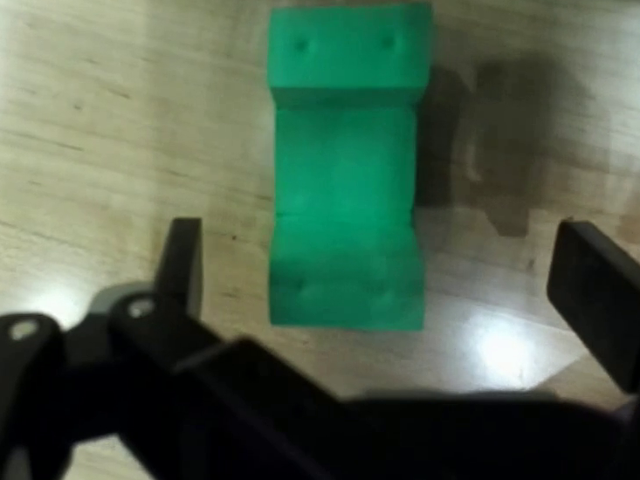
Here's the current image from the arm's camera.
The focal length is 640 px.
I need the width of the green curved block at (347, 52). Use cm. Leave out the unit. 3.6
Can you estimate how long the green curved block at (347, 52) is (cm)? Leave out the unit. 7.5
